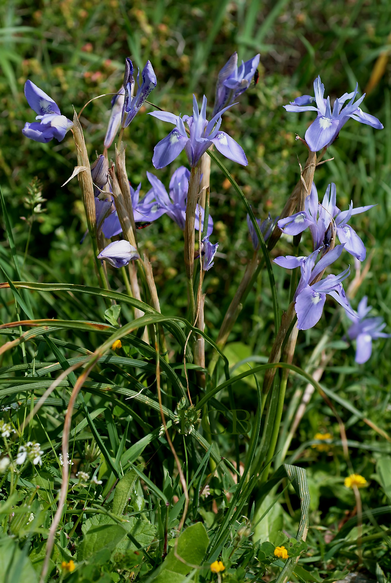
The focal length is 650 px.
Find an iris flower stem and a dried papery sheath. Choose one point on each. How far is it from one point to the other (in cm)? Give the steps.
Iris flower stem: pixel (191, 235), depth ~ 27.8 cm
Dried papery sheath: pixel (85, 176), depth ~ 27.2 cm
Offset across the image ~ 5.1 cm
Depth offset = 27.8 - 27.2 = 0.6 cm
Total distance = sqrt(offset across the image**2 + depth offset**2) = sqrt(5.1**2 + 0.6**2) = 5.1 cm
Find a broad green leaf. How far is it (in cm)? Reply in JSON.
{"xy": [188, 549], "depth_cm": 26.6}
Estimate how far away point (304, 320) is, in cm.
26.1
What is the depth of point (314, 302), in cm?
26.3
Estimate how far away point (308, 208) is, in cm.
27.2
